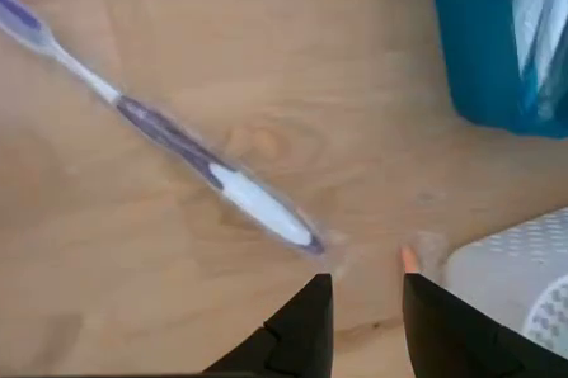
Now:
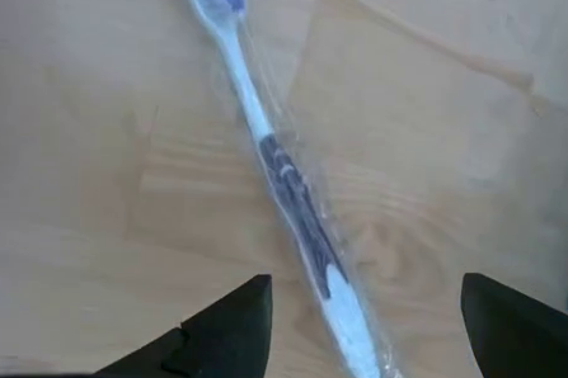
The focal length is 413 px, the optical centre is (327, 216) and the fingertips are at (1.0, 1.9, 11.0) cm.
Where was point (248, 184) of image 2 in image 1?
[128, 137]
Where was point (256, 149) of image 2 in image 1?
[115, 111]
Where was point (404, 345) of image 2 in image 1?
[316, 202]
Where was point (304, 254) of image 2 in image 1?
[190, 165]
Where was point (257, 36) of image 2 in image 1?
[72, 37]
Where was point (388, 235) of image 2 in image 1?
[253, 124]
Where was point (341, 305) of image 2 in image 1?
[237, 190]
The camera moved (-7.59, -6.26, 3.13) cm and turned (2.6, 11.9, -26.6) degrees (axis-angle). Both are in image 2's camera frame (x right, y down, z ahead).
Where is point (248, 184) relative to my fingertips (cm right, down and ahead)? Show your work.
In image 1: (128, 137)
Lens distortion: small
Corrected for the turn = (128, 137) rotated by (-2.6, -11.9, 26.6) degrees = (78, 37)
Parallax in x = 78 - 248 = -170 px
Pixels from centre = 78 - 327 = -249 px
Depth = (focal length * move right - pixels from centre * move ahead) / parallax = (413 * (-7.59) - (-249) * 3.13) / (-170) = (-3134.67 - (-779.37)) / (-170) = -2355.3 / (-170) = 13.9 cm
Right of the camera = (x - centre x) * depth / focal length = (248 - 327) * 13.9 / 413 = -2.7 cm
Down from the camera = (y - centre y) * depth / focal length = (184 - 216) * 13.9 / 413 = -1.1 cm
From the fingertips = (right, down, depth) - fingertips = (-2.7, -1.1, 13.9) - (1.0, 1.9, 11.0) = (-3.7, -3.0, 2.9) cm
Between the fingers? no
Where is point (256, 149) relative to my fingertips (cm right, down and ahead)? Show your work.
In image 1: (115, 111)
Lens distortion: small
Corrected for the turn = (115, 111) rotated by (-2.6, -11.9, 26.6) degrees = (78, 5)
Parallax in x = 78 - 256 = -178 px
Pixels from centre = 78 - 327 = -249 px
Depth = (focal length * move right - pixels from centre * move ahead) / parallax = (413 * (-7.59) - (-249) * 3.13) / (-178) = (-3134.67 - (-779.37)) / (-178) = -2355.3 / (-178) = 13.2 cm
Right of the camera = (x - centre x) * depth / focal length = (256 - 327) * 13.2 / 413 = -2.3 cm
Down from the camera = (y - centre y) * depth / focal length = (149 - 216) * 13.2 / 413 = -2.1 cm
From the fingertips = (right, down, depth) - fingertips = (-2.3, -2.1, 13.2) - (1.0, 1.9, 11.0) = (-3.3, -4.0, 2.2) cm
Between the fingers? no
